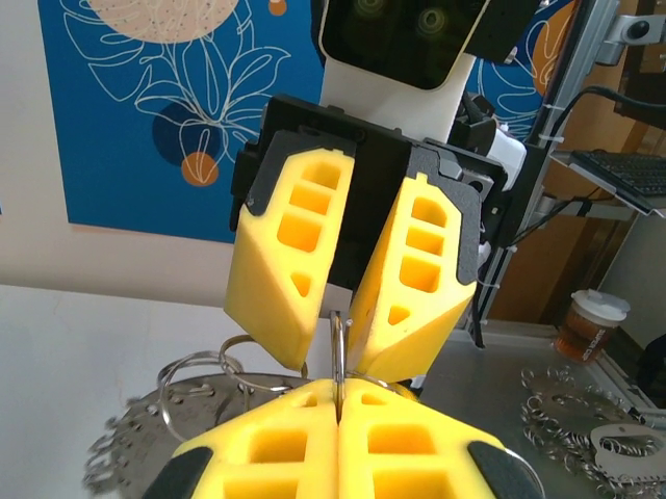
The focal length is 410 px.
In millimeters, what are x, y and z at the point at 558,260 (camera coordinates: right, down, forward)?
(573, 30, 1037)

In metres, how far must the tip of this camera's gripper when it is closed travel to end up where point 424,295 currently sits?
0.03

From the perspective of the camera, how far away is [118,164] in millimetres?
682

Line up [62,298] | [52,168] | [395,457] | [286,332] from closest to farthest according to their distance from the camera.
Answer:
[395,457] → [286,332] → [52,168] → [62,298]

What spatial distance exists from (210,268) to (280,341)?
2.349ft

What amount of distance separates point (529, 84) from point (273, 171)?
0.68 m

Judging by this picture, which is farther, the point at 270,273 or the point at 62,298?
the point at 62,298

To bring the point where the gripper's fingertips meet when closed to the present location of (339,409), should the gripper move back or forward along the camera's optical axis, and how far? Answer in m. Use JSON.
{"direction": "back", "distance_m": 0.018}

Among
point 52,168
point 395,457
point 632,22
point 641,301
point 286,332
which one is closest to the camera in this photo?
point 395,457

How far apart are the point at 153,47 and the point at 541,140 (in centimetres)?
62.6

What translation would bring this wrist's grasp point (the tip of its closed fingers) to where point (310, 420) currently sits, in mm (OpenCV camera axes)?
(-6, -5, -22)

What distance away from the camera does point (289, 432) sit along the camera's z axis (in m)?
0.07

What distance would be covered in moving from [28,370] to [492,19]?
0.72 m

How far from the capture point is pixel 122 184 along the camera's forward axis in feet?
2.29

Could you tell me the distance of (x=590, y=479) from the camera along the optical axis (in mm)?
568

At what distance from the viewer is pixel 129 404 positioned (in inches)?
22.12

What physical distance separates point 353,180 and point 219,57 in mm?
563

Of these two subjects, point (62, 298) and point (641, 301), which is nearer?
point (62, 298)

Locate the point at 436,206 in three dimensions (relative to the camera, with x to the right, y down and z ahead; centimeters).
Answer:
(3.1, -1.3, 12.3)

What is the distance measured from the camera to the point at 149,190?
704 millimetres

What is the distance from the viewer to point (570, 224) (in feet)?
3.26

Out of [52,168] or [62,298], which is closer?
[52,168]

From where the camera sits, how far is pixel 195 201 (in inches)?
28.20

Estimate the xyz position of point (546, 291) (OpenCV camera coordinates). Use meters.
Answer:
(0.562, 0.113, 1.072)

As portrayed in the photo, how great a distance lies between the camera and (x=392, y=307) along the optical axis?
9.9 cm

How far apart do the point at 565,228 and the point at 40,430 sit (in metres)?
1.09

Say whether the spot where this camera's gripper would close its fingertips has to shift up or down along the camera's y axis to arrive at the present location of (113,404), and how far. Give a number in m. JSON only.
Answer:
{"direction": "down", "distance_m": 0.180}
